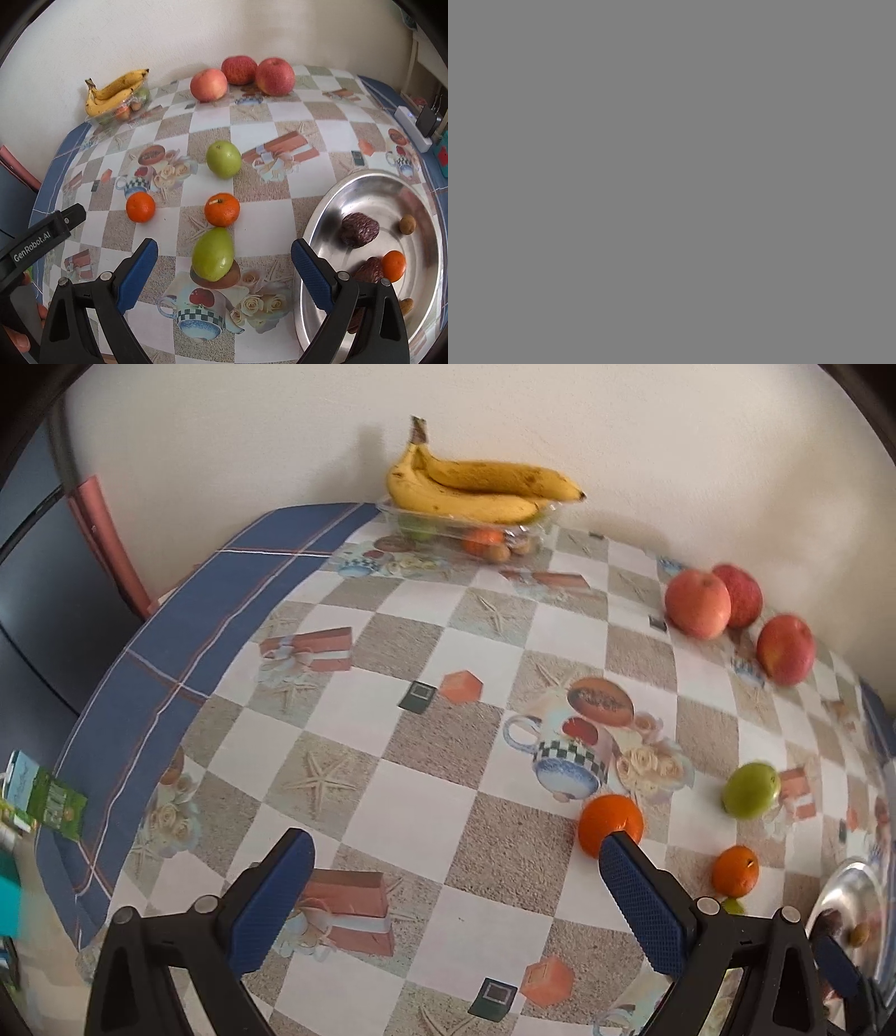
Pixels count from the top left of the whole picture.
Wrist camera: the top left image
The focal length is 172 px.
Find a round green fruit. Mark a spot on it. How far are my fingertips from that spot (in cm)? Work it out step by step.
Where the fingertips would meet: pixel (224, 240), depth ≈ 12.9 cm
Round green fruit: pixel (223, 159), depth ≈ 17.7 cm
Ahead = object depth - fingertip depth = 17.7 - 12.9 = 4.8 cm
Right of the fingertips ≈ -0.1 cm
Down from the fingertips ≈ -7.1 cm
Straight-line distance = √(ahead² + right² + down²) = √(4.8² + (-0.1)² + (-7.1)²) = 8.6 cm
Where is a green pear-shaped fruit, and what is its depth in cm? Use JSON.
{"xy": [213, 254], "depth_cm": 14.3}
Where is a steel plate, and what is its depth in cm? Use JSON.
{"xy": [364, 185], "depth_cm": 14.9}
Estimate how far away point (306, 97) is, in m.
0.263
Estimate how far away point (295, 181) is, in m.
0.193
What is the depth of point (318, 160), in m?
0.197
